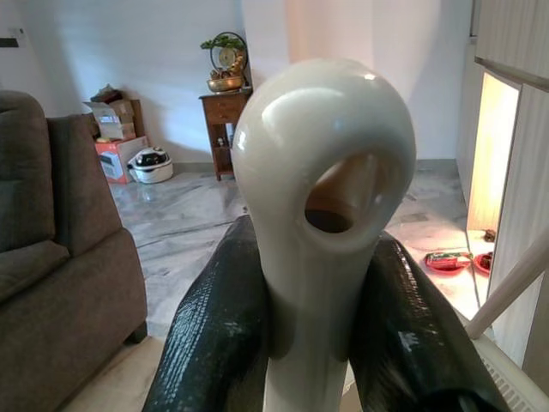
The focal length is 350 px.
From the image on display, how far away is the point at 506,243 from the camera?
93.8 cm

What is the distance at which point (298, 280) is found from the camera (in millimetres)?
63

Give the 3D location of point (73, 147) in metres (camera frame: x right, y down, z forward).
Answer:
(-0.558, -0.154, 0.941)

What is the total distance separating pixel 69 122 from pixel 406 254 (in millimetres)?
1071

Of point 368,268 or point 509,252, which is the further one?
point 509,252

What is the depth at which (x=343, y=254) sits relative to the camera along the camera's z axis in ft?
0.200

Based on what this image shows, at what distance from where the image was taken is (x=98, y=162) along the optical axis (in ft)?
3.332

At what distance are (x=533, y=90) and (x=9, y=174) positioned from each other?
1.260 meters

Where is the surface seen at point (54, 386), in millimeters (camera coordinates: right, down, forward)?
(-589, 478, 910)

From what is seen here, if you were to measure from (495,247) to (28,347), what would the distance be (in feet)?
4.231

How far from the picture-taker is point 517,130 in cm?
90.4

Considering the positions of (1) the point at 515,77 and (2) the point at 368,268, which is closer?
(2) the point at 368,268

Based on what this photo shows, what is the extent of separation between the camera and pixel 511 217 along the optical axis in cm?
91.0

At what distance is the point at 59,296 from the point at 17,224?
0.209 metres

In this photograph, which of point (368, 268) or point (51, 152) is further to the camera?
point (51, 152)

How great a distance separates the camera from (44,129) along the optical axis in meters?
0.896

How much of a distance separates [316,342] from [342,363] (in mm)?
14

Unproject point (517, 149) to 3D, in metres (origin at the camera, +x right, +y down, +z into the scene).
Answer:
(0.613, -0.139, 0.896)

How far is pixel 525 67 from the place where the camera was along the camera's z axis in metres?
0.869

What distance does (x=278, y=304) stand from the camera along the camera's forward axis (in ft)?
0.224

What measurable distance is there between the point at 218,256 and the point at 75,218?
3.380 feet
